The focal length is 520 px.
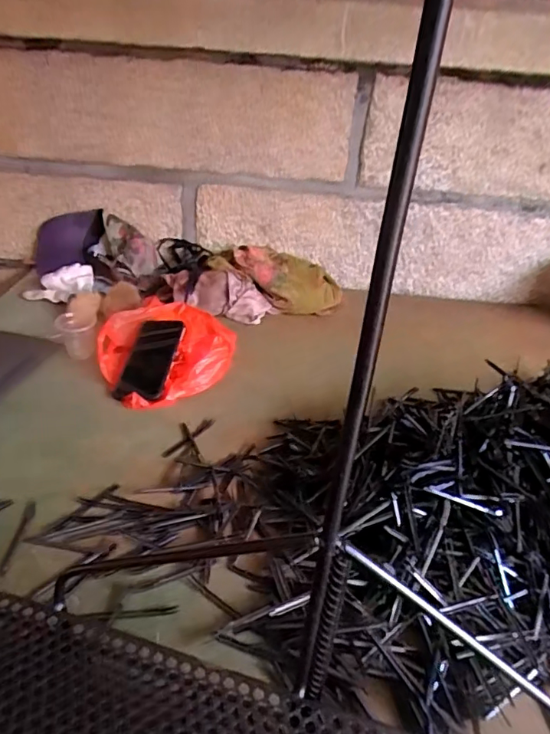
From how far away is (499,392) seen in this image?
0.658 meters

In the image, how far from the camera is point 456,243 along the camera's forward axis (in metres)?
1.113

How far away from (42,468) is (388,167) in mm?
848

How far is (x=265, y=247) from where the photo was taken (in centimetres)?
110.7

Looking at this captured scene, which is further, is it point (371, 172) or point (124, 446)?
point (371, 172)

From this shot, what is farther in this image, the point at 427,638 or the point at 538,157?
the point at 538,157

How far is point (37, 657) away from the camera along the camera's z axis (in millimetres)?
393

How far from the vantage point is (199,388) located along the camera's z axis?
2.619ft

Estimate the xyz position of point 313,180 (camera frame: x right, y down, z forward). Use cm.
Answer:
(8.0, -38.7, 108.0)

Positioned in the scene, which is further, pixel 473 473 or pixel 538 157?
pixel 538 157

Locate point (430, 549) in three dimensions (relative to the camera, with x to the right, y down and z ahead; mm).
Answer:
(161, 188, 536)

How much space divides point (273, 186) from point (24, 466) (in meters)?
0.728

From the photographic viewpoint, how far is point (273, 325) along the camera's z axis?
3.295 feet

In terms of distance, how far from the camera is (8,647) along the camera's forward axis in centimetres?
40.3

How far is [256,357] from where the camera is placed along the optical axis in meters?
0.915

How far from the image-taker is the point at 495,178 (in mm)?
1056

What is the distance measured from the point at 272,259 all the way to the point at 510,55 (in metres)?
0.547

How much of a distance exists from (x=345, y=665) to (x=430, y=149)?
0.934 m

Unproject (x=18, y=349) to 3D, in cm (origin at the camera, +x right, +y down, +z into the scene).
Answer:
(-42.6, -2.9, 86.3)

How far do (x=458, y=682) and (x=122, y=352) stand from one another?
62.6 centimetres

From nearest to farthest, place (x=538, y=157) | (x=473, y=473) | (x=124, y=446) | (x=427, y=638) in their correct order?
(x=427, y=638), (x=473, y=473), (x=124, y=446), (x=538, y=157)

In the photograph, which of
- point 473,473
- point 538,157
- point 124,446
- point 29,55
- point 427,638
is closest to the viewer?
point 427,638

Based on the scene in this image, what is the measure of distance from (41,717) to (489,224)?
3.595 ft
